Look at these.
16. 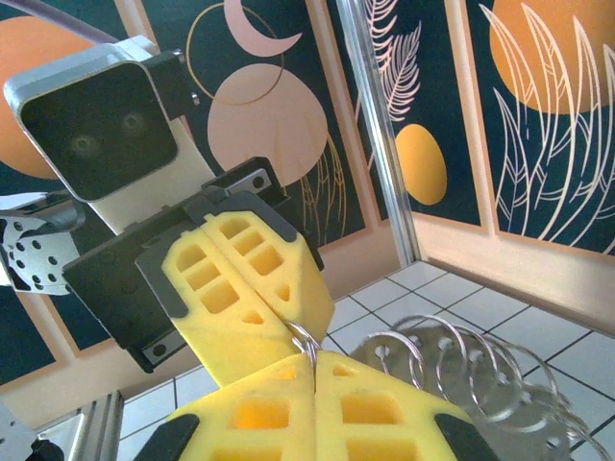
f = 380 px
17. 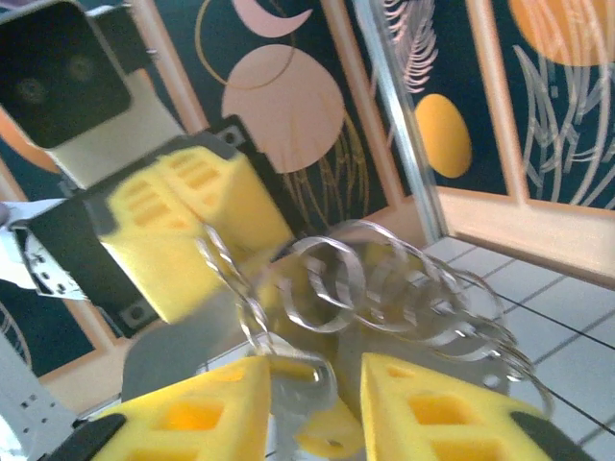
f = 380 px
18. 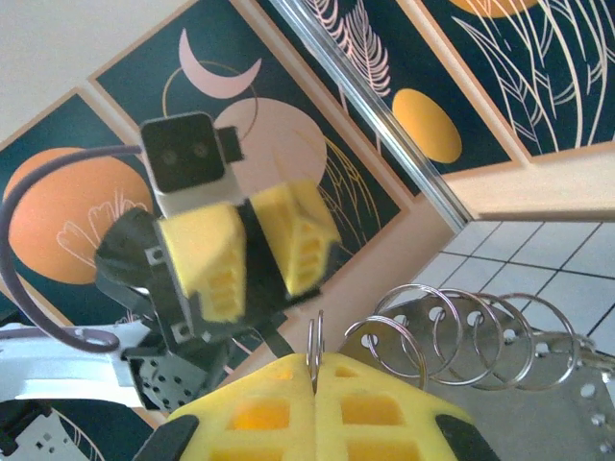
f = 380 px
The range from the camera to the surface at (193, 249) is 15 cm.
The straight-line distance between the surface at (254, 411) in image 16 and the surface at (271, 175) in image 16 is 13 cm.
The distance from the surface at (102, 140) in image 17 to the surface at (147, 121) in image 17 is 2 cm.
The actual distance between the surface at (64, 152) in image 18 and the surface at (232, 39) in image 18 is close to 40 cm.
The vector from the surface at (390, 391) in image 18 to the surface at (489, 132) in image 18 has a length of 66 cm.
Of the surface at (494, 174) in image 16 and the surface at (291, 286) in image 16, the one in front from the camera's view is the surface at (291, 286) in image 16.
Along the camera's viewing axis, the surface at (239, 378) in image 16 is 12 cm out.
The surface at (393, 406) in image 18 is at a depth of 7 cm.
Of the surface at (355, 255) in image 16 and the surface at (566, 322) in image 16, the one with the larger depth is the surface at (355, 255) in image 16.
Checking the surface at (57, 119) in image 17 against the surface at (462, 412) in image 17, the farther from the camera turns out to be the surface at (57, 119) in image 17.
